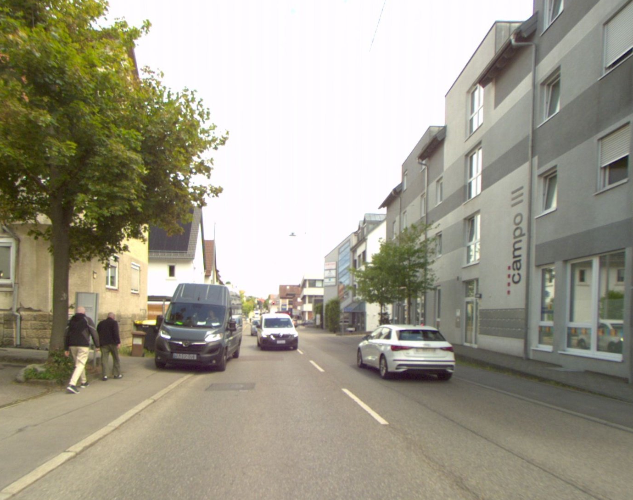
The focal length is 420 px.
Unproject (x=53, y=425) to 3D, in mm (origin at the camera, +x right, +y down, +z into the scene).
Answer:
(-4039, 2658, 5748)

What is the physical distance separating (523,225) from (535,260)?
56.4 inches

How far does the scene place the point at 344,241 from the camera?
185 ft

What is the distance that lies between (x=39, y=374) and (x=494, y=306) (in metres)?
15.1

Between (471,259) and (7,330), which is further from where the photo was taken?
(471,259)

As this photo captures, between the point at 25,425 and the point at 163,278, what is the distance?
117ft

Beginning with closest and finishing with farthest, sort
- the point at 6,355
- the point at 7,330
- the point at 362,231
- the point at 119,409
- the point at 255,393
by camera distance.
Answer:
the point at 119,409
the point at 255,393
the point at 6,355
the point at 7,330
the point at 362,231

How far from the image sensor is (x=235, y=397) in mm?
8524

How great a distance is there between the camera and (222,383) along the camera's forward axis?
10.3 meters

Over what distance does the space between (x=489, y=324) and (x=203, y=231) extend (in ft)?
119

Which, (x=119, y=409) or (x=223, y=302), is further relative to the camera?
(x=223, y=302)

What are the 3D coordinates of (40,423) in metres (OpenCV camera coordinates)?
(-4.28, 2.65, 5.78)

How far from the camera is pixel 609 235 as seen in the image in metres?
10.9

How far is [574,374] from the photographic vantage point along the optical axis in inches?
451

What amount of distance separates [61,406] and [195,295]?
619cm

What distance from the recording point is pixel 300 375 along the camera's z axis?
11830 mm

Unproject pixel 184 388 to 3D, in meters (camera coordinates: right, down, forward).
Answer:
(-3.24, 3.35, 9.53)

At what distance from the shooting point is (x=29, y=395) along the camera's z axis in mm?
7348

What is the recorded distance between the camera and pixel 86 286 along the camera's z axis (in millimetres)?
14407

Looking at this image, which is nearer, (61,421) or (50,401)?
(61,421)

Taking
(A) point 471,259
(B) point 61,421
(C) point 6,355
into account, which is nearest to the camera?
(B) point 61,421

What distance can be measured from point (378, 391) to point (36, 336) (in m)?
11.5

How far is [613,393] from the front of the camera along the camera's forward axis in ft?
29.5
